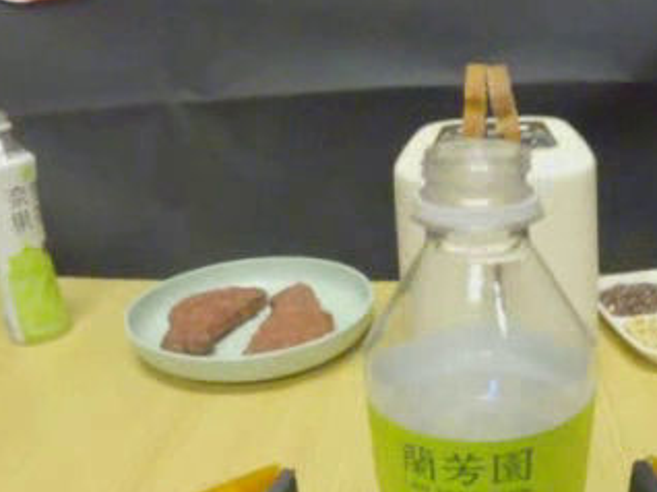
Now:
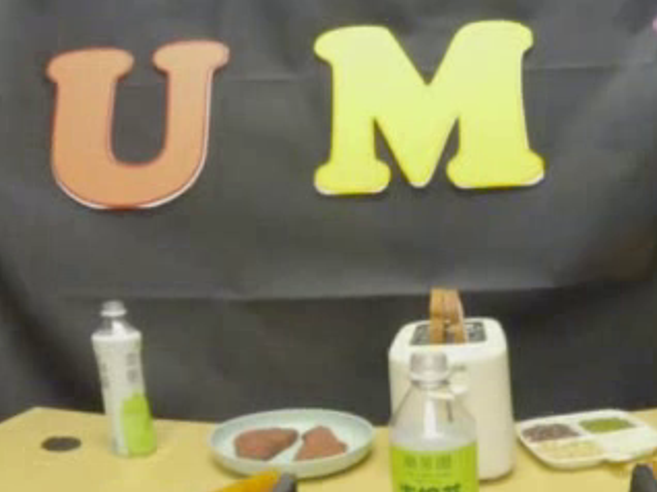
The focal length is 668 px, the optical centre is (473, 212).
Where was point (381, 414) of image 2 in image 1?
[385, 267]
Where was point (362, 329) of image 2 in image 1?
[365, 139]
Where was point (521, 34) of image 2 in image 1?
out of view
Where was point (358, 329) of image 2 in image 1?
[359, 139]
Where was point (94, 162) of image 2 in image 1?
out of view
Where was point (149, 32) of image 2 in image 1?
out of view
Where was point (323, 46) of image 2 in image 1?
out of view
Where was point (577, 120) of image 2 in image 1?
out of view
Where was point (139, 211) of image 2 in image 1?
out of view
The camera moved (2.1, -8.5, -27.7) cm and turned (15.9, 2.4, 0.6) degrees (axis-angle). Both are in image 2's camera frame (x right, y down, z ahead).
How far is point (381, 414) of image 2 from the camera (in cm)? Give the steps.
Match in image 1: (385, 267)
Lens distortion: too large to triangulate
Depth ≈ 93.2 cm
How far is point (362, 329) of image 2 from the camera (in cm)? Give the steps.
Match in image 1: (365, 139)
Lens distortion: too large to triangulate
Depth ≈ 94.2 cm
